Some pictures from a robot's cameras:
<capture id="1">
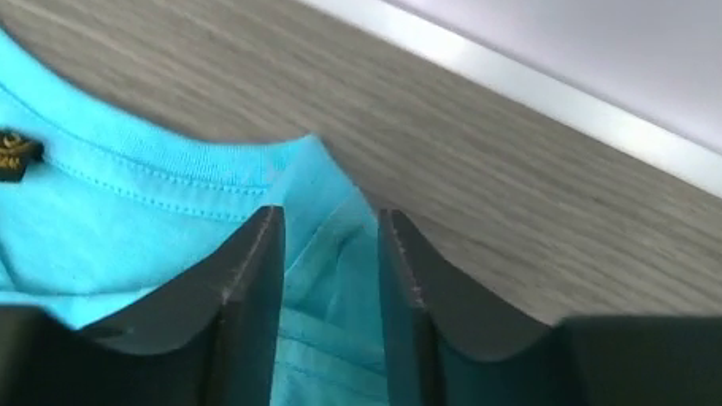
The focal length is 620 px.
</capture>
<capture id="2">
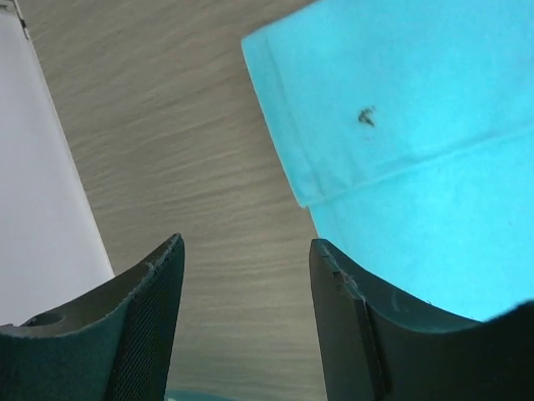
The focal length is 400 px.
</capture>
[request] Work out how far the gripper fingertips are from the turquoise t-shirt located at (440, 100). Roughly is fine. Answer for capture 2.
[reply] 16 cm
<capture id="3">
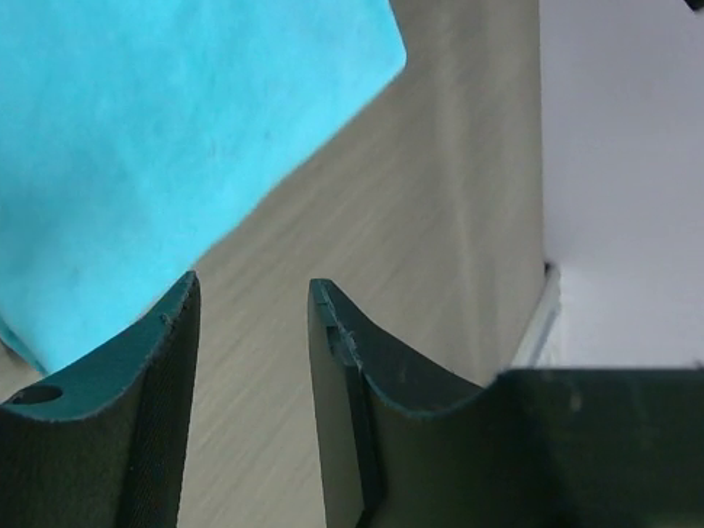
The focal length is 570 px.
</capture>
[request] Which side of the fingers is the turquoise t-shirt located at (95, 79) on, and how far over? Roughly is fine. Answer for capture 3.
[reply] Left: 5 cm
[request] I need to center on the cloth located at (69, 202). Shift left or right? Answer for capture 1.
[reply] Left
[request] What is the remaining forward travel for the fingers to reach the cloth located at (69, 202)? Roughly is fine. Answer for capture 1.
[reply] 2 cm
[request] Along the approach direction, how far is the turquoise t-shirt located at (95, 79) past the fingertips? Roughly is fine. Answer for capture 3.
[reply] 7 cm
